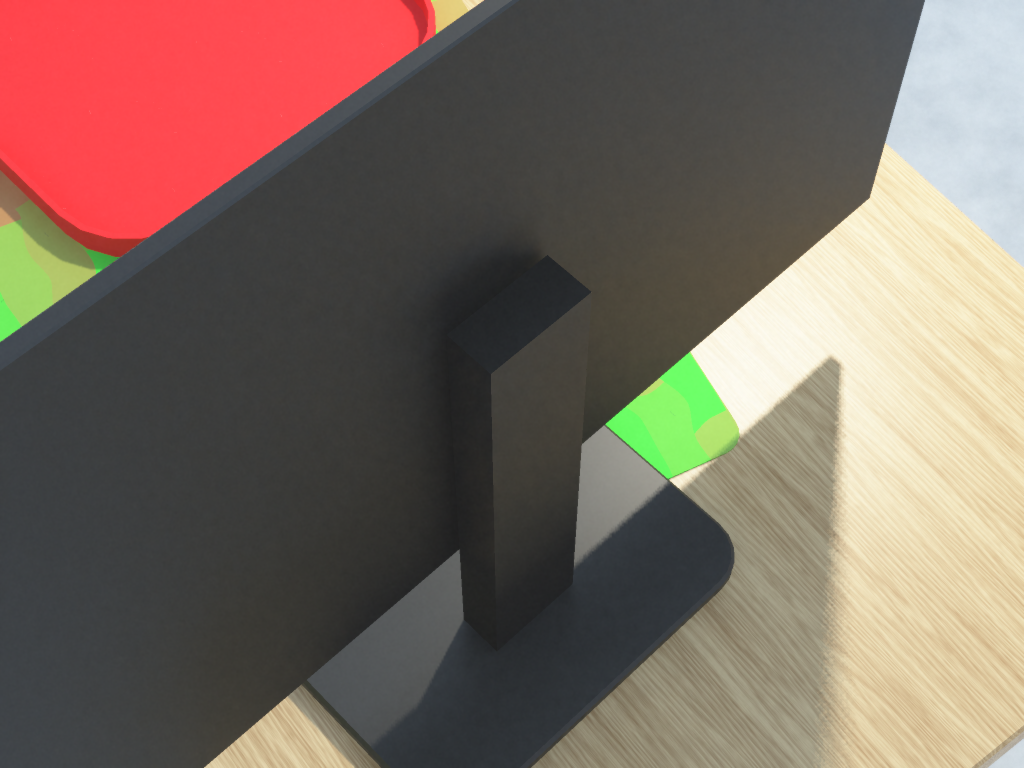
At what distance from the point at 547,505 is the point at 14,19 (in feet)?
1.819

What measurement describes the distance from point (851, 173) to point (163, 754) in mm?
450

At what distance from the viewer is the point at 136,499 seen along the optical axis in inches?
23.43

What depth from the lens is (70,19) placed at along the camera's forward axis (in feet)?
3.749

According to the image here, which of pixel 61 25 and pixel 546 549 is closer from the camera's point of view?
pixel 546 549

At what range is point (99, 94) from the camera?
1109 mm

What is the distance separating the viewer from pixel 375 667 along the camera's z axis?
2.951ft

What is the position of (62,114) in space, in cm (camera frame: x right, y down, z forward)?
(-28.1, -16.9, 110.1)

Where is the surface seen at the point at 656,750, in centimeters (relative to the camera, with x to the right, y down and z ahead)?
(7.3, 18.5, 88.8)

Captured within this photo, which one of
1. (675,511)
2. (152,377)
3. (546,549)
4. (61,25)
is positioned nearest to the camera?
(152,377)

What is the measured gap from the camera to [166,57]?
3.692 ft

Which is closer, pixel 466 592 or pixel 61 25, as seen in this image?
pixel 466 592

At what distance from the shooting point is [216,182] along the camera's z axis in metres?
1.072

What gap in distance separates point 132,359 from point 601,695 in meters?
0.423

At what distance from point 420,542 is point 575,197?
197 mm

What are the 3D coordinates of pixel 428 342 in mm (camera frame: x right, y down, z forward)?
(-32, -16, 680)

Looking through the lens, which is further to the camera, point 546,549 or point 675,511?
point 675,511

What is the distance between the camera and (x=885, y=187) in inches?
42.32

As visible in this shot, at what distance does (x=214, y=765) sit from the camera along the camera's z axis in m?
0.884

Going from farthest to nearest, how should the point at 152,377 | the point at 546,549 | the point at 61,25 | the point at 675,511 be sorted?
the point at 61,25
the point at 675,511
the point at 546,549
the point at 152,377

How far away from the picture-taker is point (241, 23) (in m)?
1.141

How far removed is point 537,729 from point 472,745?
0.110ft

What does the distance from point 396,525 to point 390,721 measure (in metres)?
0.155
